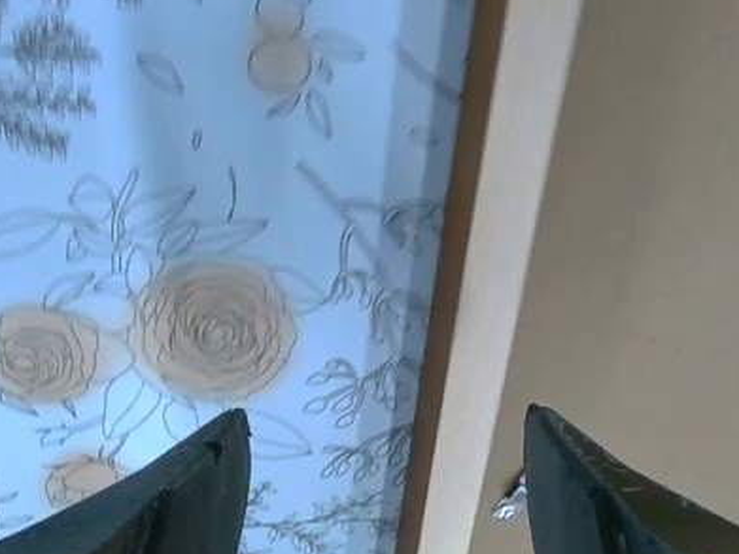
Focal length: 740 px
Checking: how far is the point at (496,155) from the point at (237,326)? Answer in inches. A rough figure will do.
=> 3 inches
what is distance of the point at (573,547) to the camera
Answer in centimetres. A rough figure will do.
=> 11 centimetres
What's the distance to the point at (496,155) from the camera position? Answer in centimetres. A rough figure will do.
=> 16 centimetres
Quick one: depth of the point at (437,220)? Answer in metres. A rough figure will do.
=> 0.18 metres
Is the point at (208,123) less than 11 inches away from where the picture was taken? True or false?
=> true
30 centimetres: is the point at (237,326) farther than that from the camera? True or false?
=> false
